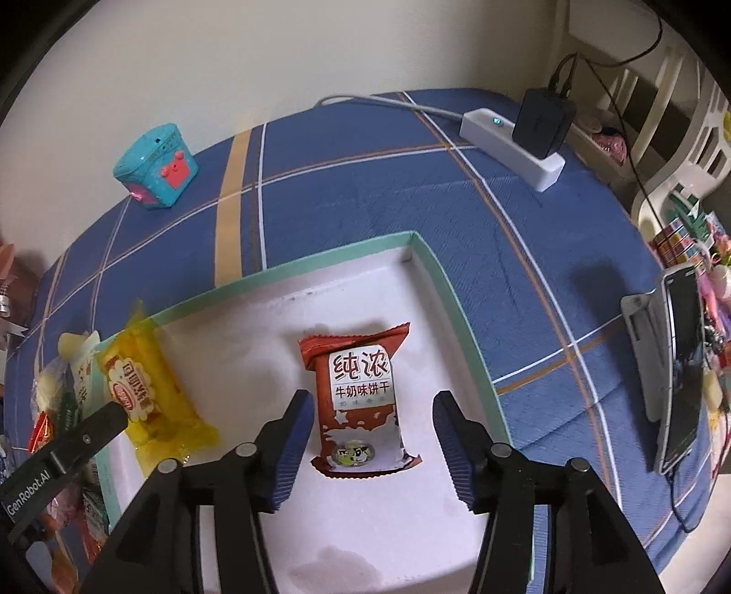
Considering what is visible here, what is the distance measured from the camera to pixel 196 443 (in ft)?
0.458

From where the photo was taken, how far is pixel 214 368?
175 millimetres

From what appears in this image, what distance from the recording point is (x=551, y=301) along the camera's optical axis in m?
0.176

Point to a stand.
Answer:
(646, 350)

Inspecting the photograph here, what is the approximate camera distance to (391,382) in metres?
0.138

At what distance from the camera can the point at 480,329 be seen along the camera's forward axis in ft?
0.567

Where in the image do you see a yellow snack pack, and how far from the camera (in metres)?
(150, 392), 0.129 metres

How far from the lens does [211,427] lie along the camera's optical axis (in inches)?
5.86

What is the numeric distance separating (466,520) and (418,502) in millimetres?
33

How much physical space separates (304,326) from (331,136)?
22.4 centimetres

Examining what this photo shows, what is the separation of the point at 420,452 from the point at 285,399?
0.088 metres

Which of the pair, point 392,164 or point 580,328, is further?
point 392,164

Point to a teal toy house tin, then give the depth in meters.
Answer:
(155, 167), 0.204 meters

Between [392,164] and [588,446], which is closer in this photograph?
[588,446]

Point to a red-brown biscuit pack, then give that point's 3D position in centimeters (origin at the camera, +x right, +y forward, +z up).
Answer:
(357,396), at (-0.6, 13.6, -3.7)

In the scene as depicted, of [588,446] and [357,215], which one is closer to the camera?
[588,446]

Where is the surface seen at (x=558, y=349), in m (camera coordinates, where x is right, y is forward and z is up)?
(0.131, 0.163, -0.020)

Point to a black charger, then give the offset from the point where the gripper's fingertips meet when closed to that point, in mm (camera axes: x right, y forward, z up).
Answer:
[525, 137], offset (145, 64, 210)

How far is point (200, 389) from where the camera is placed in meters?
0.169

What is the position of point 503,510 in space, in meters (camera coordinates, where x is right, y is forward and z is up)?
(0.033, 0.052, -0.046)

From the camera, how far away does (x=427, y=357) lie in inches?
6.61

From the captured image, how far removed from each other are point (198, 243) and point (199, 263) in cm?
2.5
